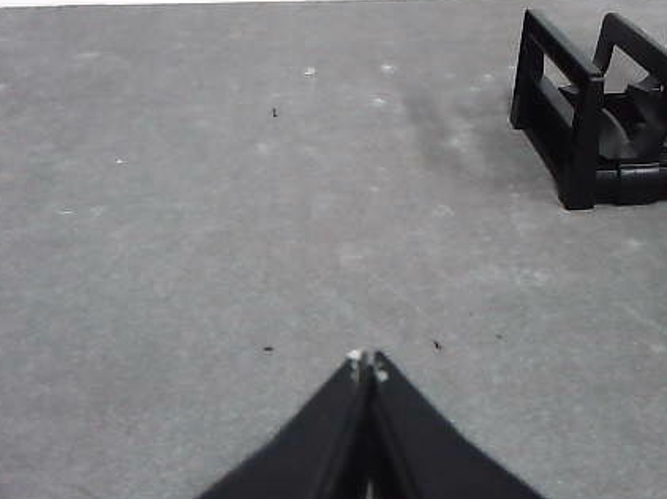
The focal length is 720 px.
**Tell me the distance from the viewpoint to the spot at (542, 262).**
About 0.36 metres.

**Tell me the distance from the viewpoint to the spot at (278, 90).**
About 0.54 metres.

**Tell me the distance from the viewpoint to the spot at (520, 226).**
About 0.38 metres.

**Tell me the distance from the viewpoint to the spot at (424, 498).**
About 0.08 metres.

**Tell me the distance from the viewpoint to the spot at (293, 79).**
About 0.56 metres.

